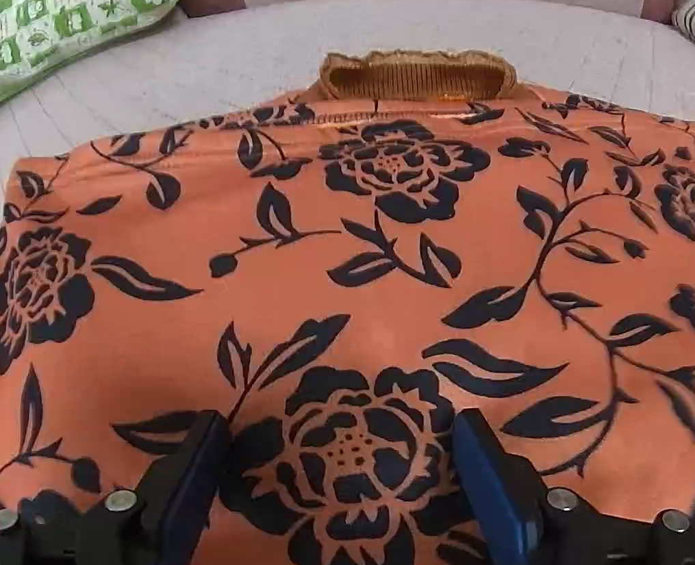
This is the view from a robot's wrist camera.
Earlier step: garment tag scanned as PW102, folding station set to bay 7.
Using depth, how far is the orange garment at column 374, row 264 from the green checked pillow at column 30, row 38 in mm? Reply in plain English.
The segment joining the orange garment at column 374, row 264 and the green checked pillow at column 30, row 38 has a length of 494 mm.
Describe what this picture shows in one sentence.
A gripper with two dark fingers is held over an orange garment with a dark floral print, spread out on a pale surface with a green and white patterned item in the corner.
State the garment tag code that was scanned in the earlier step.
The scanned garment tag code was PW102.
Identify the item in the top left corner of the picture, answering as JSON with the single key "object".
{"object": "green and white patterned pillow or cushion"}
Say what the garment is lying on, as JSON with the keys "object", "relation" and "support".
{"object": "garment", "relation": "on", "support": "pale surface"}
